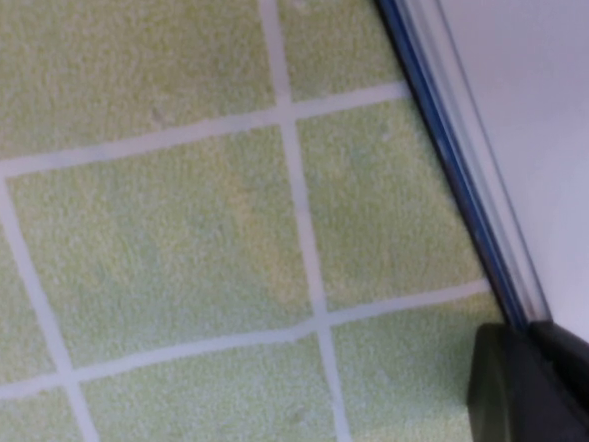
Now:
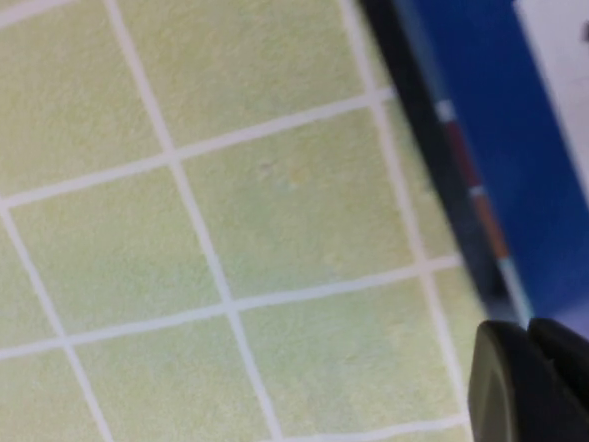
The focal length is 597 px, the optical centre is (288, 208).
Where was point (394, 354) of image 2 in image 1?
[243, 237]
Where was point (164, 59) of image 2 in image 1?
out of view
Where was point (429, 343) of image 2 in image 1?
[290, 221]
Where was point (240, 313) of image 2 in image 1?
[10, 177]
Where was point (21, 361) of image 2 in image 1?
out of view
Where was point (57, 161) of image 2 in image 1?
out of view
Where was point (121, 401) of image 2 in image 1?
out of view
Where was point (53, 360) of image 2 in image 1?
out of view
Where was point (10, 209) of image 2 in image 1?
out of view
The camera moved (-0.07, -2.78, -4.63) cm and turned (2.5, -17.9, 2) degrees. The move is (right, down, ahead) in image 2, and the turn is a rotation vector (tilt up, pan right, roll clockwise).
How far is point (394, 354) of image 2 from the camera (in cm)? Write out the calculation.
Match in image 1: (243, 237)
Lens distortion: small
Without the rotation = (243, 237) rotated by (-2.5, 17.9, -2) degrees = (434, 263)
Disparity in y = 263 - 354 = -91 px
Pixels from centre = 263 - 208 = 55 px
Depth = (focal length * move down - pixels from centre * move ahead) / disparity = (597 * (-2.78) - 55 * (-4.63)) / (-91) = (-1659.66 - (-254.65)) / (-91) = -1405.01 / (-91) = 15.4 cm
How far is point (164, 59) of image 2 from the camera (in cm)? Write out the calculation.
Match in image 1: out of view, so can't triangulate
Depth by eye ~ 14.9 cm
